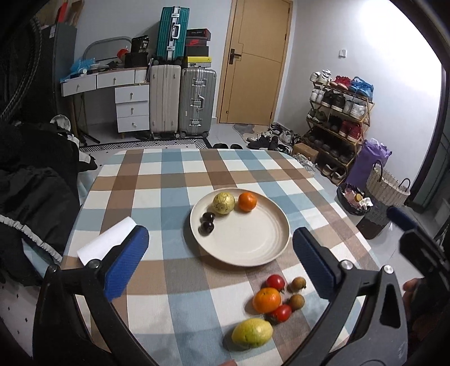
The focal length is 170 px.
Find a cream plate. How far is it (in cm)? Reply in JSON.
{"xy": [247, 241], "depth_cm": 37.7}
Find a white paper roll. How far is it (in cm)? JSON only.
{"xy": [110, 239], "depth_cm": 27.7}
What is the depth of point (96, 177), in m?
0.48
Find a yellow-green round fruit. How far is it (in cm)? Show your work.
Position in the image: (223, 203)
Edge pixels: (212, 201), (235, 205)
Span in pixels = √((235 - 212)² + (205 - 201)²) = 23 px
Actual span ≈ 5.6 cm
Depth = focal length × actual span / span in pixels = 170 × 5.6 / 23 = 41.4 cm
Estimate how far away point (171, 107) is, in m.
1.91
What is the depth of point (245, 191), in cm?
49.5
